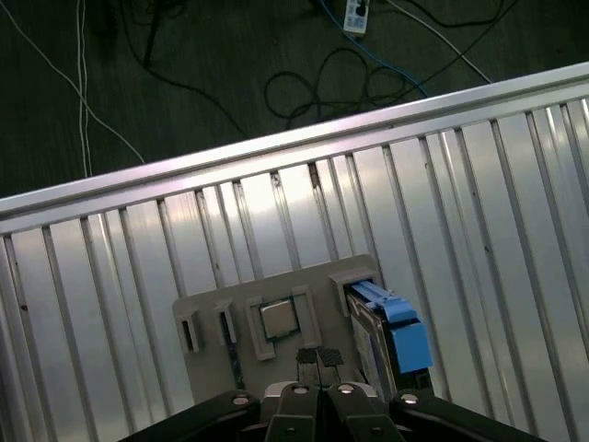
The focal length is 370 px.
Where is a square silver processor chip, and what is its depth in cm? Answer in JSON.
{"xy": [279, 317], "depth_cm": 35.5}
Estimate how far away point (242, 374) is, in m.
0.361
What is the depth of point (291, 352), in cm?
36.1
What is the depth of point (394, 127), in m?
0.389
